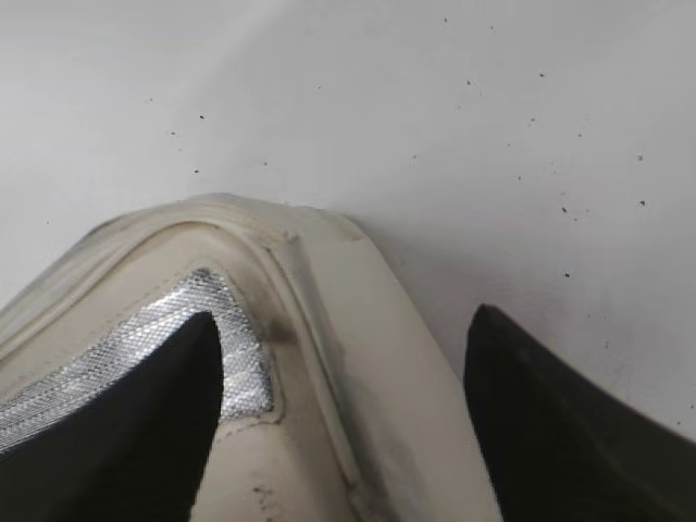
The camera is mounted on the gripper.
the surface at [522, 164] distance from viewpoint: 0.22m
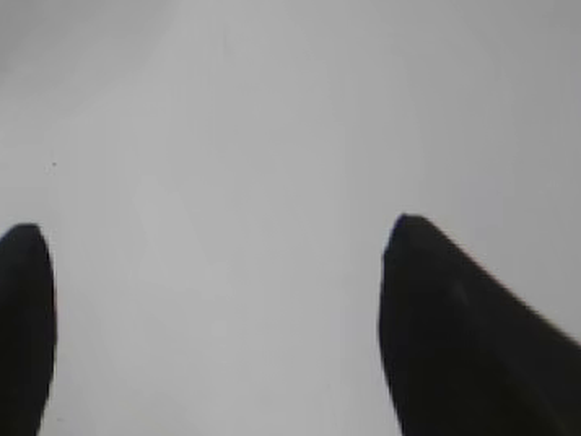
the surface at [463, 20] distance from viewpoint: 0.44m
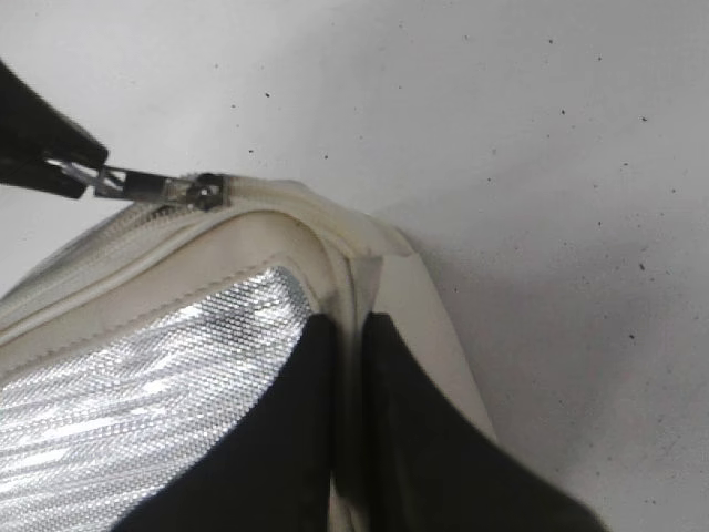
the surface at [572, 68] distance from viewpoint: 0.21m
